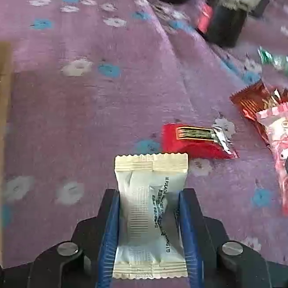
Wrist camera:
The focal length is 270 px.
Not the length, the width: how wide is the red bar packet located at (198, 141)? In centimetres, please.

It measures about 2.6 centimetres.

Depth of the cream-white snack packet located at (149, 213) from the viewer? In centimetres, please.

Roughly 11.4 centimetres from the viewpoint.

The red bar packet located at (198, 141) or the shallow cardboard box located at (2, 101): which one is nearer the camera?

The shallow cardboard box is in front.

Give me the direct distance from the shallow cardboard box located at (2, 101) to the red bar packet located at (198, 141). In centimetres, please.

The distance is about 15.3 centimetres.

